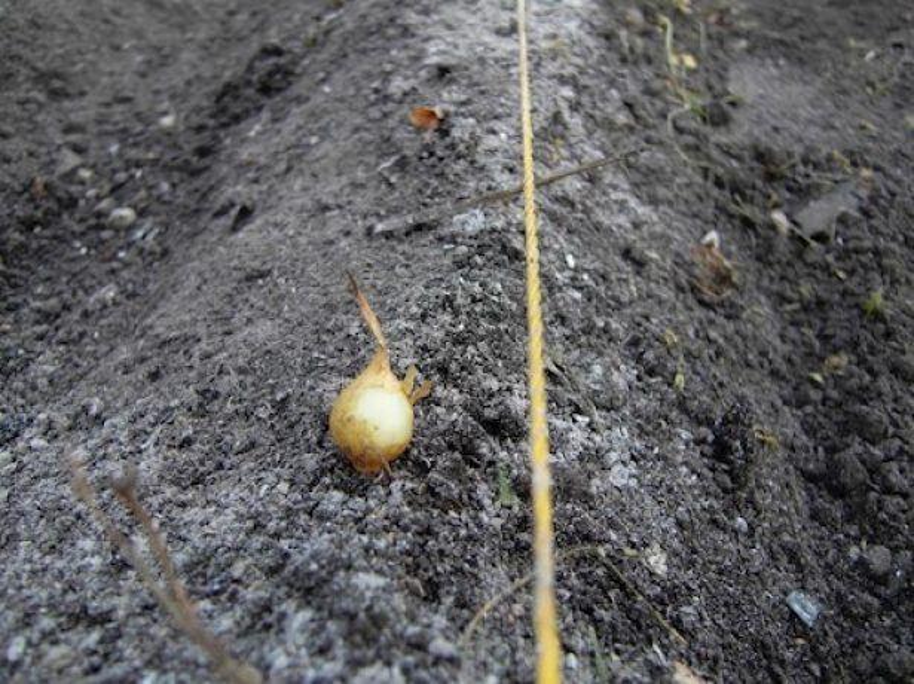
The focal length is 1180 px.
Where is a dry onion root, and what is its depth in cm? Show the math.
Pixel: (375, 406)
Opposite edges: (354, 278), (372, 473)
Size in the image = sqrt((372 - 354)^2 + (473 - 278)^2) = 196 px
True size ≈ 5.0 cm
Depth = focal length * true size / size in the image = 1180 * 5.0 / 196 = 30.1 cm
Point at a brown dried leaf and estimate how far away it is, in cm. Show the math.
Pixel: (712, 272)
Opposite edges: (703, 244), (721, 298)
Size in the image = sqrt((721 - 703)^2 + (298 - 244)^2) = 57 px
True size ≈ 2.0 cm
Depth = focal length * true size / size in the image = 1180 * 2.0 / 57 = 41.4 cm
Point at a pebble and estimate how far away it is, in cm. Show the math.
Pixel: (827, 211)
Opposite edges: (803, 232), (853, 189)
Size in the image = sqrt((853 - 803)^2 + (232 - 189)^2) = 66 px
True size ≈ 2.5 cm
Depth = focal length * true size / size in the image = 1180 * 2.5 / 66 = 44.7 cm
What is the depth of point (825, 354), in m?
0.410
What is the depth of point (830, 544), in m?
0.359
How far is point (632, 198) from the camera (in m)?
0.418
